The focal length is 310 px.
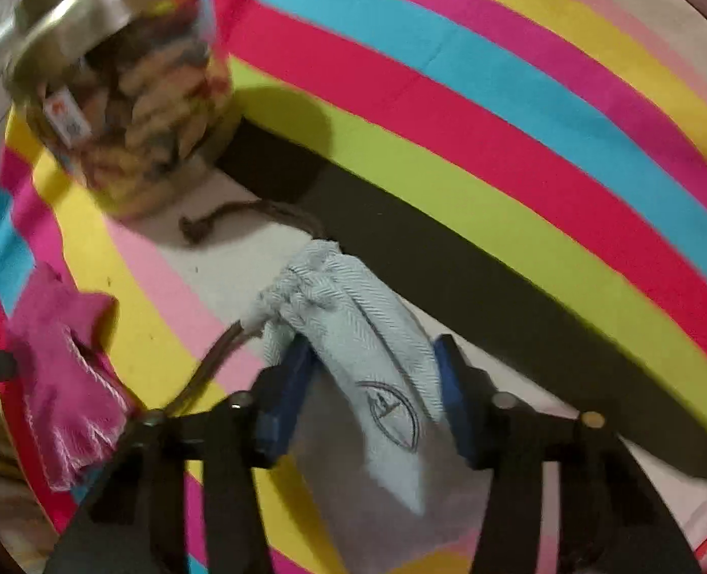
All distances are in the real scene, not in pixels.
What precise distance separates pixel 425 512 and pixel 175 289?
151 mm

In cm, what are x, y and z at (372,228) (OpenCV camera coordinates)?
(0.9, -2.8, 14.8)

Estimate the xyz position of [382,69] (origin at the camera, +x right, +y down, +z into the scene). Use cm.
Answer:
(1.9, -16.1, 19.0)

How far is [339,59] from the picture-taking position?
19.4cm

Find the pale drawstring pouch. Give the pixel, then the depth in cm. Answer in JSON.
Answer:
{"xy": [370, 350], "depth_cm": 11.4}

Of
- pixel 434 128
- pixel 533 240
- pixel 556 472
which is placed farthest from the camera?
pixel 434 128

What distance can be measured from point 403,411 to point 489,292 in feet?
0.220

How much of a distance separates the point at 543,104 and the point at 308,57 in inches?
7.32

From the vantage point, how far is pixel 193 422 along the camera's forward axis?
0.080 m

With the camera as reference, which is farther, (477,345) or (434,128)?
(434,128)

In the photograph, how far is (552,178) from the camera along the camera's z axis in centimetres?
15.9

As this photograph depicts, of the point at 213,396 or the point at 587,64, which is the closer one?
the point at 213,396

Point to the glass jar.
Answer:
(132, 112)

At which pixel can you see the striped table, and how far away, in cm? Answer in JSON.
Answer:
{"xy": [471, 112], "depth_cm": 17.9}

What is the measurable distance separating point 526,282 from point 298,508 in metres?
0.144

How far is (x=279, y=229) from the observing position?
14.8 centimetres

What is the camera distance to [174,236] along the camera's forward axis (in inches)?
5.93

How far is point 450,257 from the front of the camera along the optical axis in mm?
141

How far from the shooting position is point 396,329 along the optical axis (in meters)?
0.119

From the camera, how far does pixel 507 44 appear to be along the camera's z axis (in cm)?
16.6
